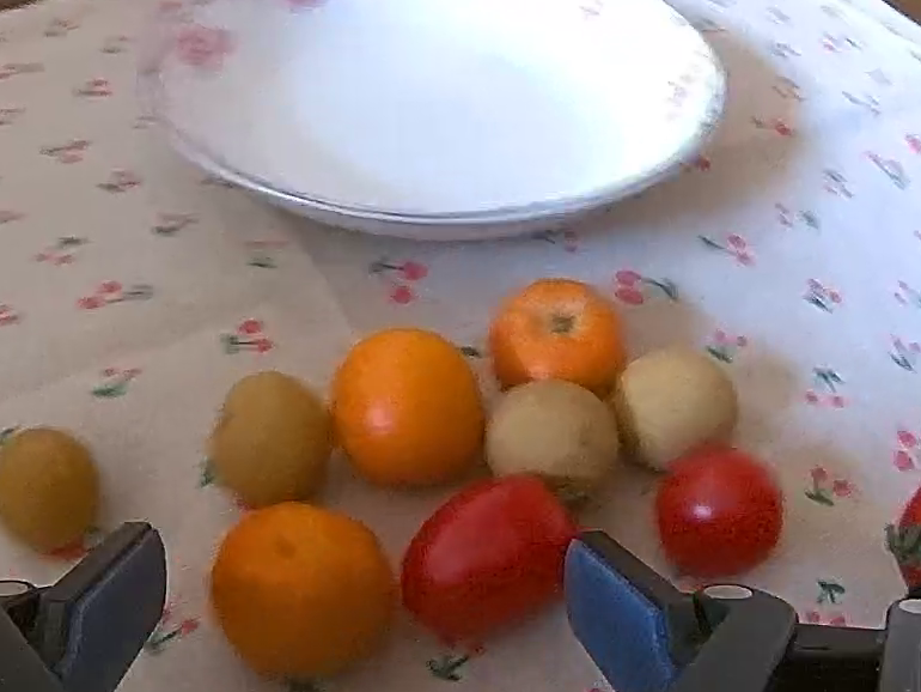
(1) The red cherry tomato at pixel [482, 559] width? Use cm. Number only.
Solution: 3.6
(2) Please report the distance between the lens and the small orange fruit at pixel [555, 327]. Use cm. Number only.
Solution: 20.5
